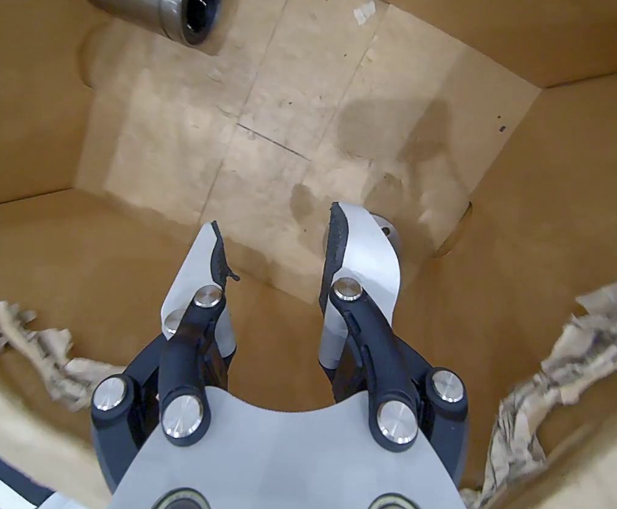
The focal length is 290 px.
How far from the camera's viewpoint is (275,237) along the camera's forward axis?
24.4 centimetres

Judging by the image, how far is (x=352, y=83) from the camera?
19.4 centimetres

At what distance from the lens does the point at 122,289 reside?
18.4 cm

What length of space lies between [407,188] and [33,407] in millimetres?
237

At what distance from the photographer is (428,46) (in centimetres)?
18.0

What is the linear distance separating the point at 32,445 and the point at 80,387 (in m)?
0.03

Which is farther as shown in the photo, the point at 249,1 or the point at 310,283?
the point at 310,283

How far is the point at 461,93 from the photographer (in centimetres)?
18.9

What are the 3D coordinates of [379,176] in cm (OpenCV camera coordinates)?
(5.2, -5.7, 21.7)

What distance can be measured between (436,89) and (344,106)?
0.213 ft

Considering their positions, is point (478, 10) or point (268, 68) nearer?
point (478, 10)

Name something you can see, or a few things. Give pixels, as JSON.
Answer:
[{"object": "cardboard box", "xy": [597, 150]}]

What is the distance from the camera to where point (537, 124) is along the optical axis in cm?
17.5

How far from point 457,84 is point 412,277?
0.15 m

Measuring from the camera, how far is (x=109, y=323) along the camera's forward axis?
0.524 feet

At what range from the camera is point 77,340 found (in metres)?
0.14

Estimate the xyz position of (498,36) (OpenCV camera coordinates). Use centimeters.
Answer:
(11.3, -12.8, 15.4)
